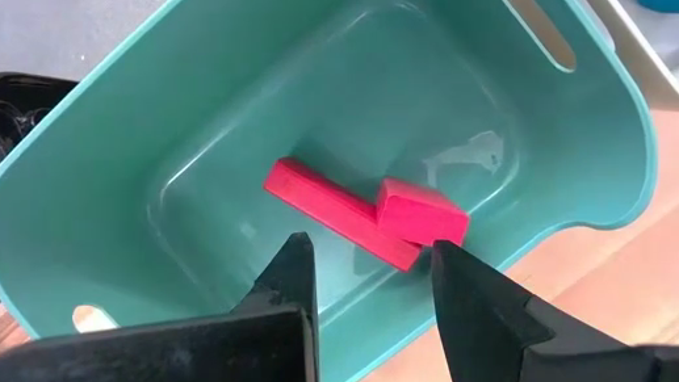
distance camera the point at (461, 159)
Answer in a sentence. The point at (461, 159) lies at roughly 20.2 centimetres from the camera.
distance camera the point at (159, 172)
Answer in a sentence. The point at (159, 172) lies at roughly 21.6 centimetres from the camera.
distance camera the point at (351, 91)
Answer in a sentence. The point at (351, 91) lies at roughly 20.5 centimetres from the camera.
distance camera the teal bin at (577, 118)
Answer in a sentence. The teal bin at (577, 118) lies at roughly 15.3 centimetres from the camera.
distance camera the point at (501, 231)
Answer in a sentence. The point at (501, 231) lies at roughly 18.3 centimetres from the camera.
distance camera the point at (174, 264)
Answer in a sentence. The point at (174, 264) lies at roughly 22.0 centimetres from the camera.
